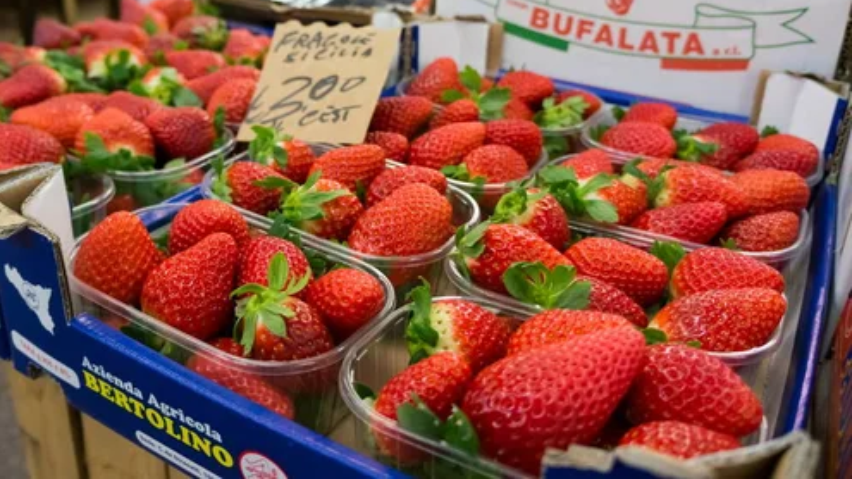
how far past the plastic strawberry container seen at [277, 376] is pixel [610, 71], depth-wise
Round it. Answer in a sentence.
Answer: How much farther pixel [610, 71] is than the plastic strawberry container seen at [277, 376] from the camera: 12 in.
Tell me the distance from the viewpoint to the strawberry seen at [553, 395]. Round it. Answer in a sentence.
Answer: In this image, the depth of the strawberry seen at [553, 395] is roughly 21 in.
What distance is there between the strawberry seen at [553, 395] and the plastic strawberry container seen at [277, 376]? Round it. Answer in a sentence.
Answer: Measured point to point, the strawberry seen at [553, 395] and the plastic strawberry container seen at [277, 376] are 5 in apart.
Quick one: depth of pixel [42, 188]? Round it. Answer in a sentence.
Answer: As far as I can tell, pixel [42, 188] is 26 in from the camera.
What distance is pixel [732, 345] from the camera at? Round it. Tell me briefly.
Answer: The camera sees pixel [732, 345] at a depth of 23 in.
